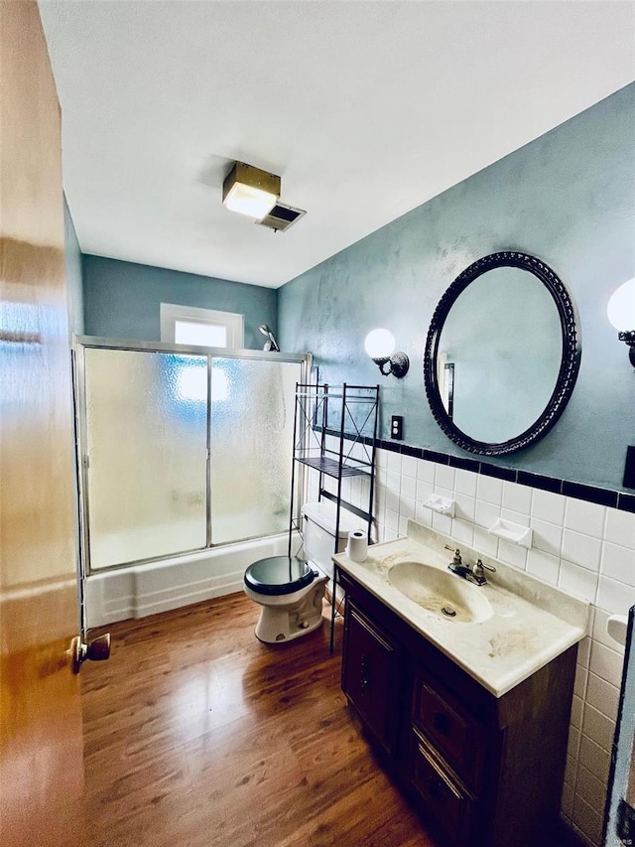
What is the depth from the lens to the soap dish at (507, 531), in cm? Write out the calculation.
Opposite edges: (489, 527), (532, 542)
Real size across the view ≈ 16.4 cm
Apparent size = √((532 - 489)² + (542 - 527)²) = 46 px
Focal length ≈ 350 px
Depth = focal length × real size / apparent size = 350 × 16.4 / 46 = 124.8 cm
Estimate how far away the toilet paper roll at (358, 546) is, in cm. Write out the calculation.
Opposite edges: (358, 530), (358, 562)
Real size across the view ≈ 13.4 cm
Apparent size = 562 - 530 = 32 px
Depth = focal length × real size / apparent size = 350 × 13.4 / 32 = 146.6 cm
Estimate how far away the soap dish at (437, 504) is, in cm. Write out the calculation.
Opposite edges: (424, 501), (455, 511)
Real size across the view ≈ 14.5 cm
Apparent size = √((455 - 424)² + (511 - 501)²) = 33 px
Depth = focal length × real size / apparent size = 350 × 14.5 / 33 = 153.8 cm
